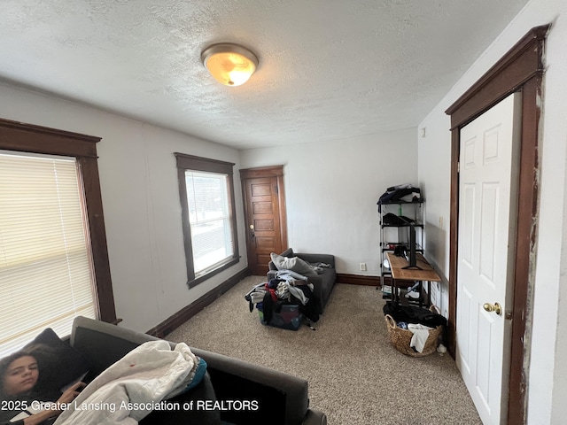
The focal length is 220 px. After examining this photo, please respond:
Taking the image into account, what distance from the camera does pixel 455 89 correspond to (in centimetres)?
182

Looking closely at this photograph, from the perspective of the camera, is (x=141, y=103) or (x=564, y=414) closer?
(x=564, y=414)

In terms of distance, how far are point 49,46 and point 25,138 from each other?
785mm

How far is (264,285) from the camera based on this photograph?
9.23 ft

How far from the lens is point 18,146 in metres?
1.50

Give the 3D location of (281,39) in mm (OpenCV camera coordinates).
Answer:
(-12, -943, 1186)

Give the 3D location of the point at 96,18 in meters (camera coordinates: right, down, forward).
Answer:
(-0.84, -0.87, 0.98)

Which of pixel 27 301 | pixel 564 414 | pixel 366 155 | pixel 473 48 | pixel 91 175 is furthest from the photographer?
pixel 366 155

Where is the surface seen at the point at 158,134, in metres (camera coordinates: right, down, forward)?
(-1.48, -0.92, 2.56)

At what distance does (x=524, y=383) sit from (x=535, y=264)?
0.61 m

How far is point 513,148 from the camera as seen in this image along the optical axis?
1.09 m

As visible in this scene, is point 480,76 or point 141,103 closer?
point 480,76

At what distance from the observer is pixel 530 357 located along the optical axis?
1052mm

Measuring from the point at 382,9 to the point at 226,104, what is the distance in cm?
141

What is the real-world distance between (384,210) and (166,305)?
10.7 feet

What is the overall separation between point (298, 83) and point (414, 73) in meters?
0.86

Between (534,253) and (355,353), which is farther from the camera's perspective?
(355,353)

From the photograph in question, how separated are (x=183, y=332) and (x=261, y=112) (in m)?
2.64

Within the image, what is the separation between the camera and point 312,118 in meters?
2.52

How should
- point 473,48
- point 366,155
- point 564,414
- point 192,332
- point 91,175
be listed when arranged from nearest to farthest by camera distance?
point 564,414 → point 473,48 → point 91,175 → point 192,332 → point 366,155

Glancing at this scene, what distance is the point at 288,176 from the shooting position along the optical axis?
12.7ft

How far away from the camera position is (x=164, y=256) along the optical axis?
260 centimetres

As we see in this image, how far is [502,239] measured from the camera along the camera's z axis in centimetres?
119
